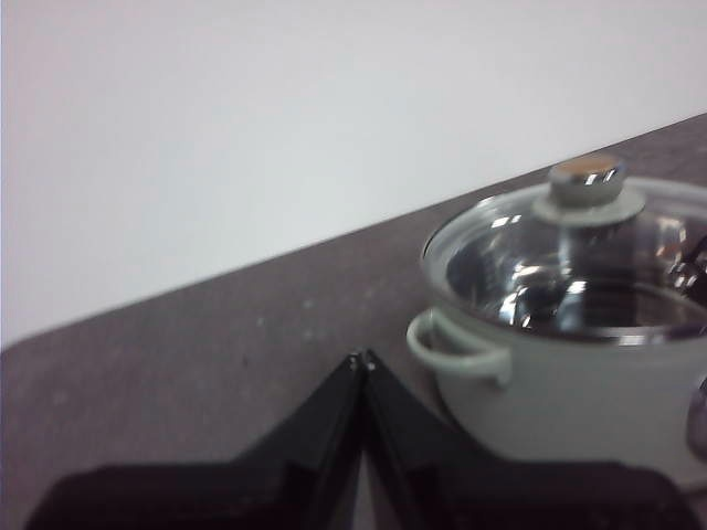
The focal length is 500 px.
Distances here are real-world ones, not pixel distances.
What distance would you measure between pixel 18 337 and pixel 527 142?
2.963ft

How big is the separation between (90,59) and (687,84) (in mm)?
1061

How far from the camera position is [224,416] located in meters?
0.49

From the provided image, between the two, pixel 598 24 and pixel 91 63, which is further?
pixel 598 24

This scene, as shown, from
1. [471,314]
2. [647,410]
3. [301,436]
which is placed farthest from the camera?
[471,314]

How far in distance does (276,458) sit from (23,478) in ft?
1.73

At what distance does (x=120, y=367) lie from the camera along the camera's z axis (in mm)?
620

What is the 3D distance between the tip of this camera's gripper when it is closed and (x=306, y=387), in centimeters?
39.0

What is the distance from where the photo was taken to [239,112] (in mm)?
744

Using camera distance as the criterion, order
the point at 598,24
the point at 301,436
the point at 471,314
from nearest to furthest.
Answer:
the point at 301,436 → the point at 471,314 → the point at 598,24

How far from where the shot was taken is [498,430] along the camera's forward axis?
0.33 metres

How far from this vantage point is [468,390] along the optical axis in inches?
13.25

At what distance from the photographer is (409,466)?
0.250ft

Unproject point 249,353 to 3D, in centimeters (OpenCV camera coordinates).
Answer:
(-13.1, 10.3, 58.4)

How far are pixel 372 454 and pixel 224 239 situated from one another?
74.1cm

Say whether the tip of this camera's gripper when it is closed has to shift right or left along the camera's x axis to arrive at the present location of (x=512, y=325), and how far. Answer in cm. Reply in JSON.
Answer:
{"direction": "right", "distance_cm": 8.8}

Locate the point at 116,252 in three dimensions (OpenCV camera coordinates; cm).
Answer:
(-36.7, -2.0, 75.6)

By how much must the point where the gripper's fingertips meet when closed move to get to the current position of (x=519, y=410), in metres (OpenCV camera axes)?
(0.097, 0.062, 0.176)

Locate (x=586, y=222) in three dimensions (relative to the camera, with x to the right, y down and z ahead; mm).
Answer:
(144, -28, 323)

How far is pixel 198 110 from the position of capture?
724 mm

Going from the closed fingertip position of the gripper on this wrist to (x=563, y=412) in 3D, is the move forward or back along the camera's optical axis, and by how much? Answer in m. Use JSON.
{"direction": "forward", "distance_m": 0.157}

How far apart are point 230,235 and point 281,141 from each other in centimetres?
17.1

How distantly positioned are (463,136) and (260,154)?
357mm

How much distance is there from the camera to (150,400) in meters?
0.54

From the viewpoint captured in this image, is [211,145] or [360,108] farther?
[360,108]

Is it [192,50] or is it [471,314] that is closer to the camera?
[471,314]

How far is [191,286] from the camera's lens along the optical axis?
790mm
